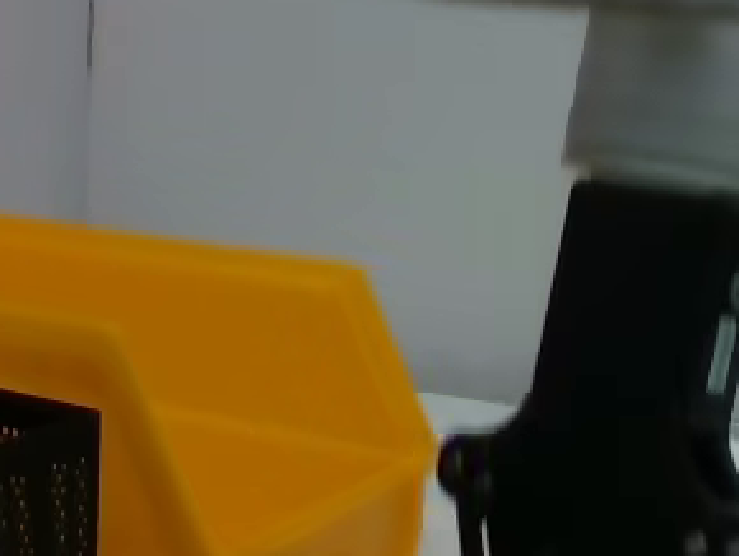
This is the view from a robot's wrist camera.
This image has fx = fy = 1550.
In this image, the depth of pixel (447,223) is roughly 0.872m.
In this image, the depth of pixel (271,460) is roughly 0.527m.
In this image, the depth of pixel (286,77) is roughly 0.886m.
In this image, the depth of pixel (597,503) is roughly 0.375m.
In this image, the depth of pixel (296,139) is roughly 0.889m.
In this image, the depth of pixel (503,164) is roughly 0.859m.
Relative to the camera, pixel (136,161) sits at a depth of 0.917m.
